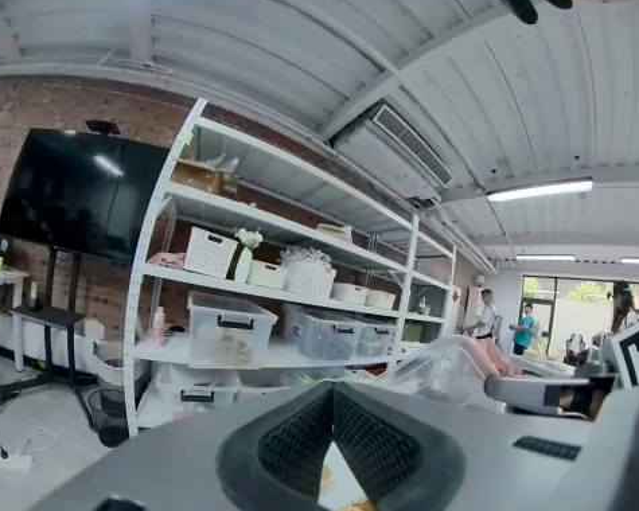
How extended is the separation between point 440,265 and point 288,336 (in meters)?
2.567

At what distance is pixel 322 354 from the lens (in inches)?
49.54

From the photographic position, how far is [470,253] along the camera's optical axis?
3.810 metres

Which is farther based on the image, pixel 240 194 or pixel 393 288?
pixel 393 288

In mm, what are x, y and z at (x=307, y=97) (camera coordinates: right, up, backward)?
(-131, 1621, -1853)

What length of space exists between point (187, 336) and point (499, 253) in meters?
6.227

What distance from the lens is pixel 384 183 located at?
2.506 meters

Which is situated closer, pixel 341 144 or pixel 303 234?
pixel 303 234

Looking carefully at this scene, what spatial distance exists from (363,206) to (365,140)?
73.4 cm

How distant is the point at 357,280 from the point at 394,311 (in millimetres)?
696

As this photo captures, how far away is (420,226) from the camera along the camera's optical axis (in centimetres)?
315.4

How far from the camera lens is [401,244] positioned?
100.45 inches

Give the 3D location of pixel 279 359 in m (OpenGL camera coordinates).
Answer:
(-0.259, -0.649, -1.158)

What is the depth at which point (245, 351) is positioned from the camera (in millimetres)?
904

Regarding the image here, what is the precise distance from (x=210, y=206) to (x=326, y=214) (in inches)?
47.90

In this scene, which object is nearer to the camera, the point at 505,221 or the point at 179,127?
the point at 179,127

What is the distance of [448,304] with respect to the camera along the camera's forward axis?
93.75 inches

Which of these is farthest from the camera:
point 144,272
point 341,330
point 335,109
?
point 335,109

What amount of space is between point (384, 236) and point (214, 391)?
2.231 meters

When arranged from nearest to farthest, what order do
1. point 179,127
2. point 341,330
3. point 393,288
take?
1. point 341,330
2. point 179,127
3. point 393,288

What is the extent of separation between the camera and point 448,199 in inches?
105.93

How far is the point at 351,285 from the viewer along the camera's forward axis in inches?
61.35

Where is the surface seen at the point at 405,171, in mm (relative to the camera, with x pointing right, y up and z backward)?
(959, 974, -2159)
